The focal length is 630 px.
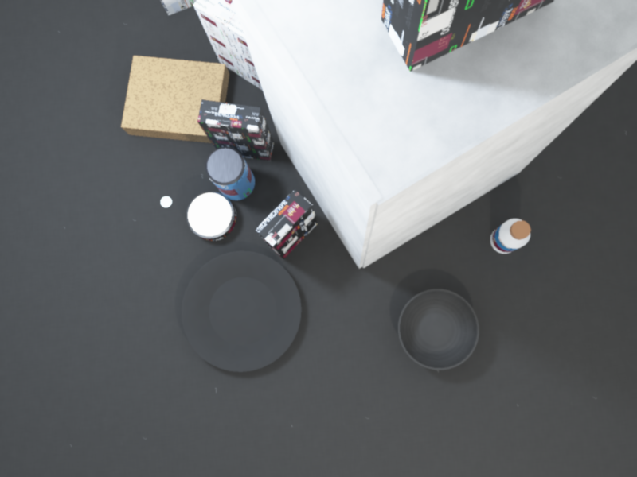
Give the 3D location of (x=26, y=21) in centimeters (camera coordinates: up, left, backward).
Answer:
(42.2, 56.8, -123.1)

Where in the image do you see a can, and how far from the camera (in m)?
(230, 173), 1.039 m

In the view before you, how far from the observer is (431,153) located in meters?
0.598

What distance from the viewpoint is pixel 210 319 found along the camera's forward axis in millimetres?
1121

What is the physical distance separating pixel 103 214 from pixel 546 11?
845 mm

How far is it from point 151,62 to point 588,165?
32.05 inches

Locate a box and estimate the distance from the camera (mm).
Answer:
(171,97), 1146 mm

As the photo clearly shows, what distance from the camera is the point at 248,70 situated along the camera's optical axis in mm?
1128

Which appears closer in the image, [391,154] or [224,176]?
[391,154]

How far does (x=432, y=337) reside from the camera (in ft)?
3.605

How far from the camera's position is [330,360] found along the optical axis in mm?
1104

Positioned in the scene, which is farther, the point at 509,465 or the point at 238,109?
the point at 509,465

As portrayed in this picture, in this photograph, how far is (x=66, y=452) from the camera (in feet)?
3.608

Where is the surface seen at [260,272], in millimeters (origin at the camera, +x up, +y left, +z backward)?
(-60, 103, -1124)

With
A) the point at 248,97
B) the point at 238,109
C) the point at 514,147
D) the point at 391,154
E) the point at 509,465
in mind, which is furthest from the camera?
the point at 248,97

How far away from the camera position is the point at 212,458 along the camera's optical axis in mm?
1087

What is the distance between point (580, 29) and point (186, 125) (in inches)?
28.32

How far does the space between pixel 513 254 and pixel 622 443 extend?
14.23 inches

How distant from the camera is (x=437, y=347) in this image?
1096 millimetres
